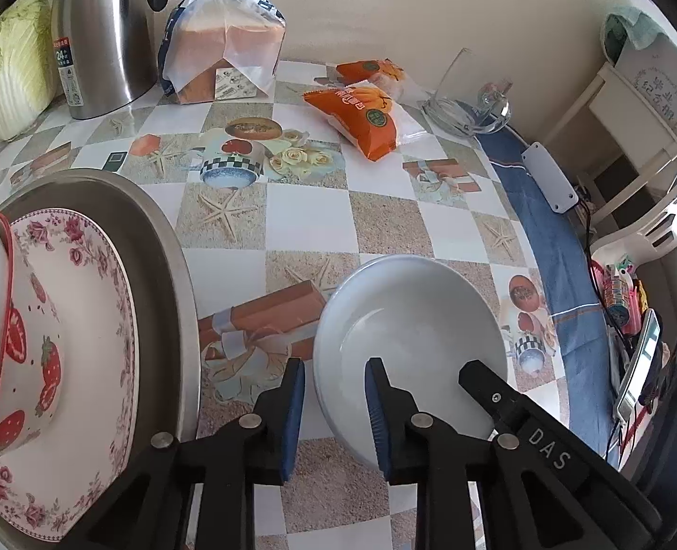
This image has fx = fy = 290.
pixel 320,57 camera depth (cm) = 33.8
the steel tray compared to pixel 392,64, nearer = steel tray
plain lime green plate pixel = No plain lime green plate in this image.
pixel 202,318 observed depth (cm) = 15.9
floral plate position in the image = 93,326
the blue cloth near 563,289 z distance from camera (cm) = 27.5
